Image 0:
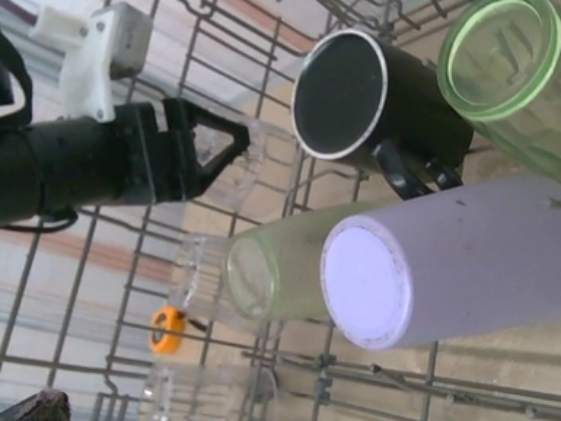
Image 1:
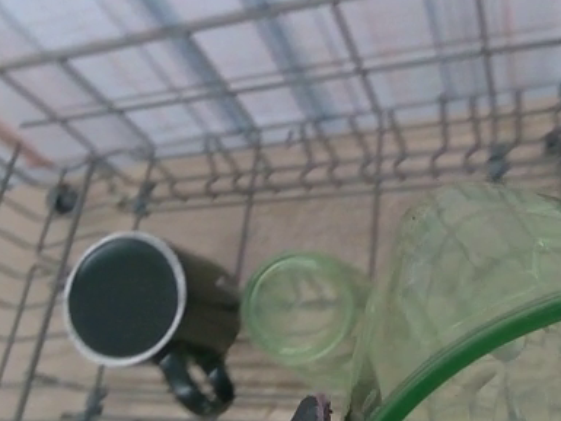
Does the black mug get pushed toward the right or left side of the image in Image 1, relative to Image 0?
Left
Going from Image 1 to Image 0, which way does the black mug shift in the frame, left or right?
Right
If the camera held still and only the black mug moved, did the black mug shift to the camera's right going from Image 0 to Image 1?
No
